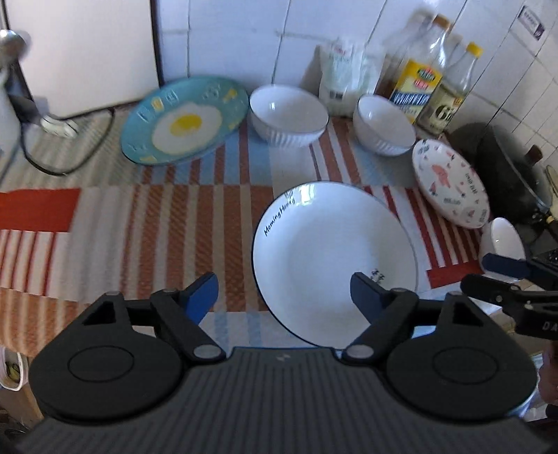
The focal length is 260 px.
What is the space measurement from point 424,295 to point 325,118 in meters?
0.288

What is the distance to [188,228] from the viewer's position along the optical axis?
0.296 meters

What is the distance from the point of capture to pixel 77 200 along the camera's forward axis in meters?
0.280

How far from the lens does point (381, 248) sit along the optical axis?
0.319 meters

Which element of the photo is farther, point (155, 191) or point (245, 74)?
point (245, 74)

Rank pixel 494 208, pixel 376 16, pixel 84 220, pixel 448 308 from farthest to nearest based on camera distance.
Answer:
pixel 494 208, pixel 376 16, pixel 84 220, pixel 448 308

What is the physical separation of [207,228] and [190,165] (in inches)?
3.98

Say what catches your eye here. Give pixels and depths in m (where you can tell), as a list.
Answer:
- pink-patterned plate (450, 181): 0.433 m
- bag (341, 72): 0.387 m
- glass lid (528, 170)
- blue fried-egg plate (184, 119): 0.361 m
- small white bowl (503, 241): 0.344 m

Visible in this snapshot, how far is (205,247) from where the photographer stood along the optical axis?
29.0 cm

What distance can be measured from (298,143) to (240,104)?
10.2 centimetres

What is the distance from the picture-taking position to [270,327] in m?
0.259

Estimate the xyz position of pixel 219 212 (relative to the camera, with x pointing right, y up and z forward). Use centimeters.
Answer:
(-7.6, 0.4, 31.5)

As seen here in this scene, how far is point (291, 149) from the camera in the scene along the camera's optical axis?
38.8 cm

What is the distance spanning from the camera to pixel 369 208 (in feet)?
1.081

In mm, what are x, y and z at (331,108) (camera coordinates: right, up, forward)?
(89, 191, 429)

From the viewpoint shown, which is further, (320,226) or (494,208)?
(494,208)

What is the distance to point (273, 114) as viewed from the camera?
1.231 ft

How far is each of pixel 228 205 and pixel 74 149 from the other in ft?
0.943
